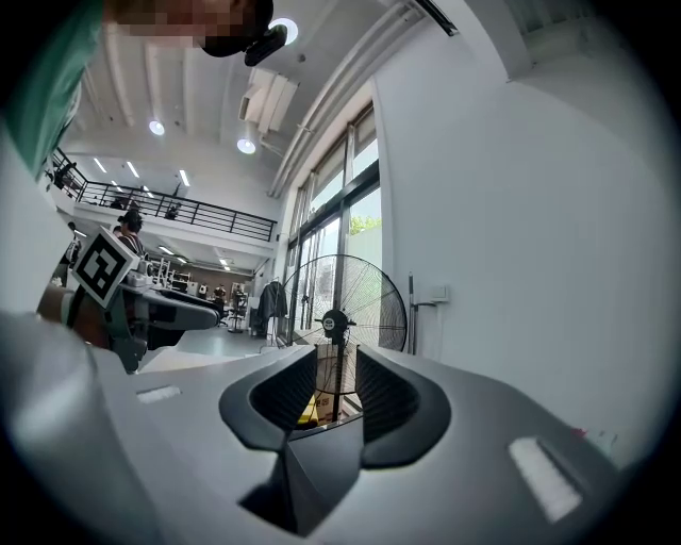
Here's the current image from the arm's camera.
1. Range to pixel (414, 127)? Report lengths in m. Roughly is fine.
roughly 0.90 metres
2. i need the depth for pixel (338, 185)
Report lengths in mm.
roughly 2397 millimetres
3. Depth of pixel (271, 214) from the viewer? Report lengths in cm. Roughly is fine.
roughly 451 centimetres
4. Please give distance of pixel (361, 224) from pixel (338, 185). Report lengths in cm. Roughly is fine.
roughly 103 centimetres
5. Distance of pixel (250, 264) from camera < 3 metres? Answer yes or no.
no
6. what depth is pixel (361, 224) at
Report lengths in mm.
roughly 1796 millimetres
